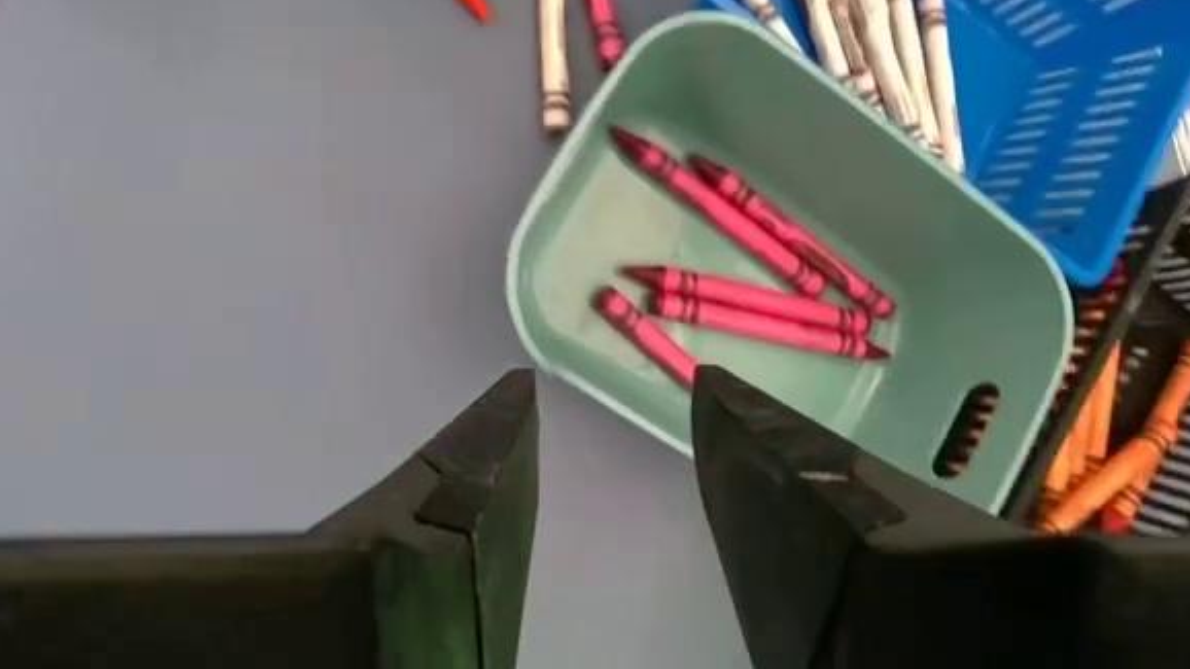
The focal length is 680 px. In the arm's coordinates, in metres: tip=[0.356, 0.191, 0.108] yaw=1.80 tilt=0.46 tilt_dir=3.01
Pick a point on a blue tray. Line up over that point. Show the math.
Blue tray: pixel (1046, 155)
Going straight down, the gripper lands at: (526, 379)
Offset right in the picture ≈ 0.180 m
Offset up in the picture ≈ 0.076 m
Picture right, in the arm's axes = (cos(yaw), sin(yaw)) = (cos(1.80), sin(1.80)) = (-0.227, 0.974)
Picture up, in the arm's axes = (-sin(yaw), cos(yaw)) = (-0.974, -0.227)
Move = offset right × picture right + offset up × picture up = 0.180 × (-0.227, 0.974) + 0.076 × (-0.974, -0.227) = (-0.115, 0.158) m
Goal = tip + move = (0.356, 0.191) + (-0.115, 0.158) = (0.241, 0.349) m
Length of the move = √((-0.115)² + 0.158²) = 0.195 m
Lined up before moving (within 0.02 m)? 0.195 ≥ 0.02, so no
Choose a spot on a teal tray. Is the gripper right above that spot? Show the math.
Teal tray: pixel (573, 237)
Going straight down, the gripper lands at: (526, 379)
Offset right in the picture ≈ 0.015 m
Offset up in the picture ≈ 0.045 m
Picture right, in the arm's axes = (cos(yaw), sin(yaw)) = (cos(1.80), sin(1.80)) = (-0.227, 0.974)
Picture up, in the arm's axes = (-sin(yaw), cos(yaw)) = (-0.974, -0.227)
Move = offset right × picture right + offset up × picture up = 0.015 × (-0.227, 0.974) + 0.045 × (-0.974, -0.227) = (-0.047, 0.004) m
Goal = tip + move = (0.356, 0.191) + (-0.047, 0.004) = (0.309, 0.195) m
Length of the move = √((-0.047)² + 0.004²) = 0.047 m
Lined up (within 0.02 m)? 0.047 ≥ 0.02, so no
